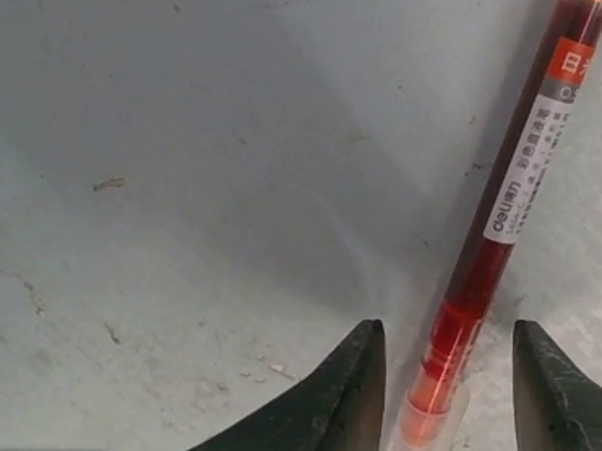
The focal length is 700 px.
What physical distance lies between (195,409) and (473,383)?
0.224 feet

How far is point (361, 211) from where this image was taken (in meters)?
0.146

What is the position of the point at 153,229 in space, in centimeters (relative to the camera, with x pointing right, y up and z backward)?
(-3.0, -0.1, -16.0)

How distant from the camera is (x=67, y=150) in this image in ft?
0.514

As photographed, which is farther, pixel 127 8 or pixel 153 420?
pixel 153 420

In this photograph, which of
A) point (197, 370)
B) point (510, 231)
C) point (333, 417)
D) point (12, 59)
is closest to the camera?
point (333, 417)

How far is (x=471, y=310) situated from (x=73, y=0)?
0.096 meters

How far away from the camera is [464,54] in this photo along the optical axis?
12.8cm

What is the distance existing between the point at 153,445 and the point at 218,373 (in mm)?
30

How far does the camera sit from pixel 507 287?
0.145 meters

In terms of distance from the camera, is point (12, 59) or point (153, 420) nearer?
point (12, 59)

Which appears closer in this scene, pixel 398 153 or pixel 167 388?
pixel 398 153

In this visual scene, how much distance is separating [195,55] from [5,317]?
0.080 m

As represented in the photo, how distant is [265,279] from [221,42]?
0.166 feet

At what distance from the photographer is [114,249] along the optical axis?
6.45 inches

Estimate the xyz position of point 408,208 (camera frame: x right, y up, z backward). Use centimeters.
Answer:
(2.2, 0.4, -14.3)

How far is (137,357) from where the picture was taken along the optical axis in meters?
0.175

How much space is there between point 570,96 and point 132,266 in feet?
0.331

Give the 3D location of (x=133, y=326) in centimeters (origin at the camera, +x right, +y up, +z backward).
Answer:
(-3.7, -2.4, -17.2)

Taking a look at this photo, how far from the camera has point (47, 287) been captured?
172mm

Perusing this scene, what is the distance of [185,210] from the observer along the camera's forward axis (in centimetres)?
15.6

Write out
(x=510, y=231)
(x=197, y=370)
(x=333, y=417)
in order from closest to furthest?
(x=333, y=417) → (x=510, y=231) → (x=197, y=370)

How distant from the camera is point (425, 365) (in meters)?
0.151
